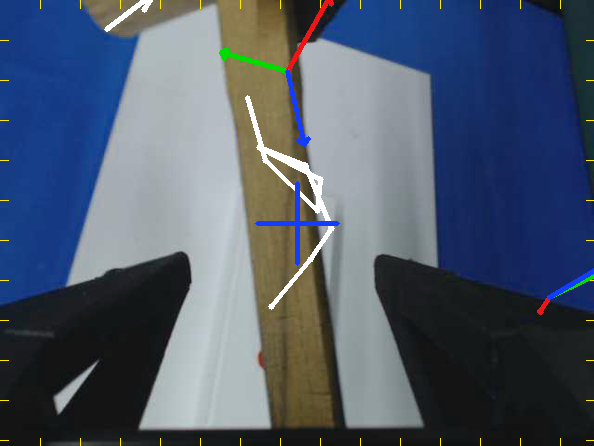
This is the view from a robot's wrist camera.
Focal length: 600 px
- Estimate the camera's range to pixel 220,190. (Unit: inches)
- about 15.5 inches
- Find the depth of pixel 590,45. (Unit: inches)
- about 22.0 inches
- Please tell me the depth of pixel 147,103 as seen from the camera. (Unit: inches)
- about 16.1 inches
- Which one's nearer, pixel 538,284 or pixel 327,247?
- pixel 327,247
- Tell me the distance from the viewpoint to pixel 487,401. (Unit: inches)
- about 4.7 inches
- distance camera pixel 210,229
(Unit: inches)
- about 14.9 inches
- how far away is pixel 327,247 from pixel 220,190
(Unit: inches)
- about 3.1 inches
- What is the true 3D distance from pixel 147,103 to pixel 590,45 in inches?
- about 16.2 inches
